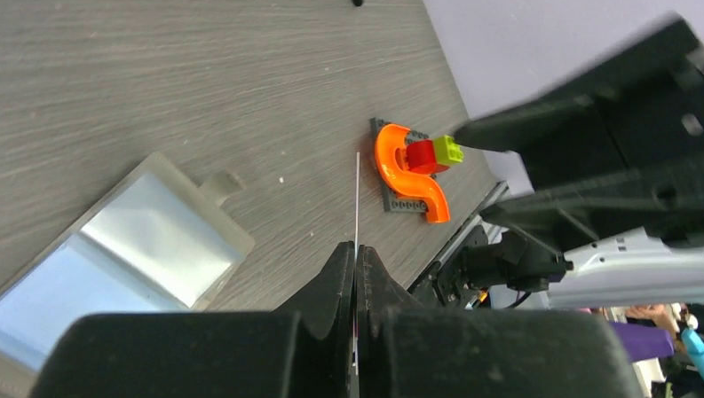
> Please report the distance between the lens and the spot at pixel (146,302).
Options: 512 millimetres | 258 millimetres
258 millimetres
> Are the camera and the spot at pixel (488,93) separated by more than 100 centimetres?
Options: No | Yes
No
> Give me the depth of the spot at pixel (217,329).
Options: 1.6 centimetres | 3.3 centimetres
3.3 centimetres
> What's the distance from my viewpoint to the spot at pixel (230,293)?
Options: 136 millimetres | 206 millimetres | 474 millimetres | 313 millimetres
313 millimetres
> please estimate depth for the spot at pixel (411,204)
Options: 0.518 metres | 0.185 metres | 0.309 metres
0.518 metres
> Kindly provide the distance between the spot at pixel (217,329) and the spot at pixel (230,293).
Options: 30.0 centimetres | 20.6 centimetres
30.0 centimetres
